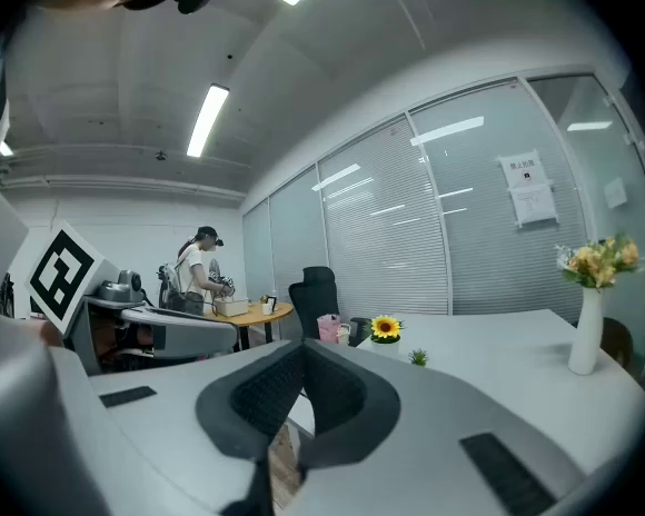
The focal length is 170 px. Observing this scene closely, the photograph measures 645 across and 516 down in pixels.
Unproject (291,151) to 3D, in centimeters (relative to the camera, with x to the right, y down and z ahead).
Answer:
(-41.3, -151.9, 212.8)

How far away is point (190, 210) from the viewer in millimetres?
2430

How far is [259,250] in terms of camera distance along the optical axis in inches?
104.87

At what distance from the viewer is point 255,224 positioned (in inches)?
108.76

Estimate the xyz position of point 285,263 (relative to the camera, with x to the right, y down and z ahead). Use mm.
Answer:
(-502, 69, 2223)

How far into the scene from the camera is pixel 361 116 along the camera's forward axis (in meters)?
1.452

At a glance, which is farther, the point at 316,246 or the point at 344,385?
the point at 316,246

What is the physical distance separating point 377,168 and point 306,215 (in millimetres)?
946

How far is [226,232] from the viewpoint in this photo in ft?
9.495

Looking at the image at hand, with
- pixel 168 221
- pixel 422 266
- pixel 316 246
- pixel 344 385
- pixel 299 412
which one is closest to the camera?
pixel 344 385

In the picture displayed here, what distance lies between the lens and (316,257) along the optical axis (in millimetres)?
1868

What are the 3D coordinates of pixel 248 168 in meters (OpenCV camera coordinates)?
(-1.424, -1.766, 2.862)

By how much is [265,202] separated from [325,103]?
1.700 m

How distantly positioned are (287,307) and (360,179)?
1.451 meters

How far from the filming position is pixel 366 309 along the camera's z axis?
1491 millimetres

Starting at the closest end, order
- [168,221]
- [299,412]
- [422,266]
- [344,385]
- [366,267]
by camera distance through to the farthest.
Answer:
[344,385] → [299,412] → [422,266] → [366,267] → [168,221]

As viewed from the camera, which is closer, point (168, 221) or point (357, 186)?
point (357, 186)

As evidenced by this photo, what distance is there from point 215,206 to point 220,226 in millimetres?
422

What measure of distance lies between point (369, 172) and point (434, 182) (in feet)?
1.895

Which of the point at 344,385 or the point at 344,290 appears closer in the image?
the point at 344,385

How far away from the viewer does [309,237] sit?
193.5 centimetres

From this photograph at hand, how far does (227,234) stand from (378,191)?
276.8 cm

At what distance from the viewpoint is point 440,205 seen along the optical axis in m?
1.087
